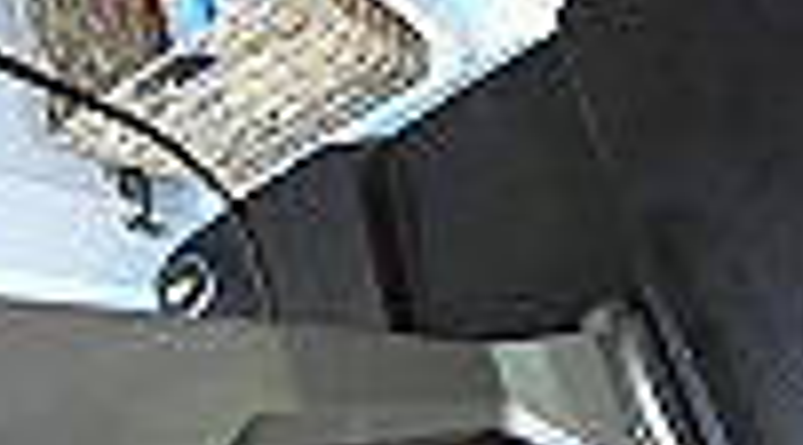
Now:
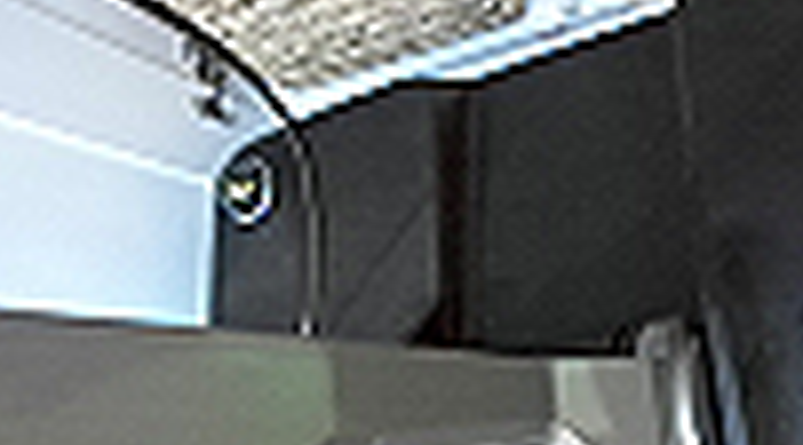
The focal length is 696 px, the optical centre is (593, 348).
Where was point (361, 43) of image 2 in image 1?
[276, 131]
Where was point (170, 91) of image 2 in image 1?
[100, 214]
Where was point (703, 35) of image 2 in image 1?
[589, 42]
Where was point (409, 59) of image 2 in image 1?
[323, 136]
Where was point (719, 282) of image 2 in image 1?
[653, 262]
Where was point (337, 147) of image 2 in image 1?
[271, 224]
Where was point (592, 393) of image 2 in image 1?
[539, 370]
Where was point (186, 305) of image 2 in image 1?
hidden
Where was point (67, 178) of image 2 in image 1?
hidden
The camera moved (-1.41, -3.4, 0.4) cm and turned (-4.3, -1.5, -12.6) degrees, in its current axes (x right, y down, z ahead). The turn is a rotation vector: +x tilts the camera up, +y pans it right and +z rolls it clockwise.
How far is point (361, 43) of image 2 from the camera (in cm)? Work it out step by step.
Same point in image 1: (276, 131)
Lens distortion: small
With the camera's turn undone = (276, 131) rotated by (4.3, 1.5, 12.6) degrees = (350, 11)
Parallax in y = 11 - 43 = -32 px
Pixels from centre = 11 - 348 = -337 px
Depth = (focal length * move down - pixels from centre * move ahead) / parallax = (696 * (-3.4) - (-337) * 0.4) / (-32) = (-2366.4 - (-134.8)) / (-32) = -2231.6 / (-32) = 69.7 cm
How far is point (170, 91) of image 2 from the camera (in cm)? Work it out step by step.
Same point in image 1: (100, 214)
Lens distortion: small
With the camera's turn undone = (100, 214) rotated by (4.3, 1.5, 12.6) degrees = (163, 58)
Parallax in y = 58 - 91 = -33 px
Pixels from centre = 58 - 348 = -290 px
Depth = (focal length * move down - pixels from centre * move ahead) / parallax = (696 * (-3.4) - (-290) * 0.4) / (-33) = (-2366.4 - (-116)) / (-33) = -2250.4 / (-33) = 68.2 cm
